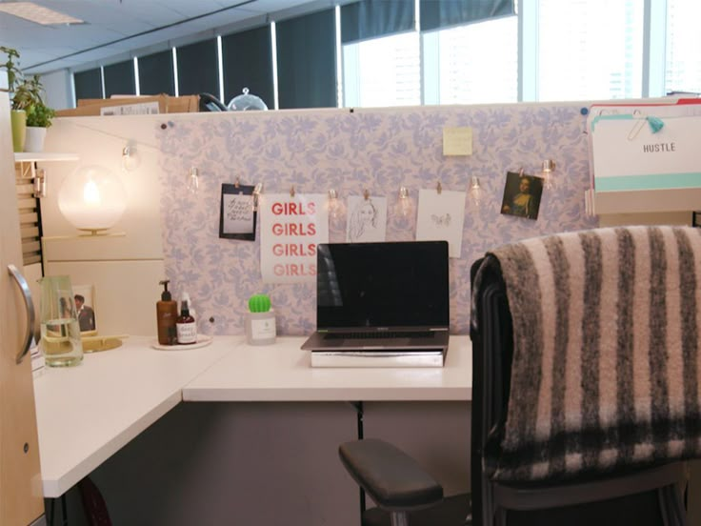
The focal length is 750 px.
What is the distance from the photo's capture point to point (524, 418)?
887 millimetres

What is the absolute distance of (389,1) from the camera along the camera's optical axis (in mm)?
6402

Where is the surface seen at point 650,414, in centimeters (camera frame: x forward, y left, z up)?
(91, -37, -18)

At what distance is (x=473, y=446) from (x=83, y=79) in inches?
371

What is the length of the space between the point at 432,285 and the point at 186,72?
6964mm

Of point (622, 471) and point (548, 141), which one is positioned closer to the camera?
point (622, 471)

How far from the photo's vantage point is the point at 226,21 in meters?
7.62

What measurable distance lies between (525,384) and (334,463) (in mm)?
1135

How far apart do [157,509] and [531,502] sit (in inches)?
55.0

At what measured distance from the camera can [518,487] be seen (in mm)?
925

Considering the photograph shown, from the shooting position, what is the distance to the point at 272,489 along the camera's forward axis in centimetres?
197

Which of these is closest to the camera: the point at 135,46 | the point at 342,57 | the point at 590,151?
the point at 590,151

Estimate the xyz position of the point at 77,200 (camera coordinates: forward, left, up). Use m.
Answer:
(1.94, 0.71, 0.16)

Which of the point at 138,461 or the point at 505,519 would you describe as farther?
the point at 138,461

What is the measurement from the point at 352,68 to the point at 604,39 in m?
2.50

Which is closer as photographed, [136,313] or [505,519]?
[505,519]

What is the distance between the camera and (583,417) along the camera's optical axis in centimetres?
90

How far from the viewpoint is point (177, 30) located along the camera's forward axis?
310 inches

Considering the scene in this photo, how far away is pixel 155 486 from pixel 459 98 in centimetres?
455

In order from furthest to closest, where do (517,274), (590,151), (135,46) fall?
(135,46) → (590,151) → (517,274)

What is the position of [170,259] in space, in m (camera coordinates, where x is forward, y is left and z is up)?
(2.07, 0.50, 0.01)

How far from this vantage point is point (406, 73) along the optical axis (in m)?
6.30

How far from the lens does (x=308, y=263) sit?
2.01 metres
